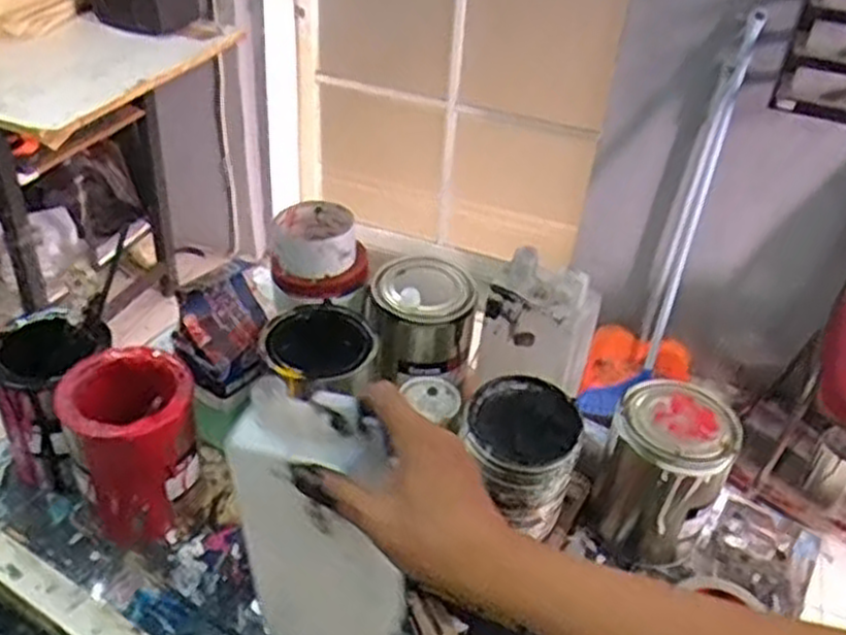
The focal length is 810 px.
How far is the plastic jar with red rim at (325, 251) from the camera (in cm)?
84.2
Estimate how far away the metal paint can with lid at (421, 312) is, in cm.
84.2
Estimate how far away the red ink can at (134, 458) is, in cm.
73.1
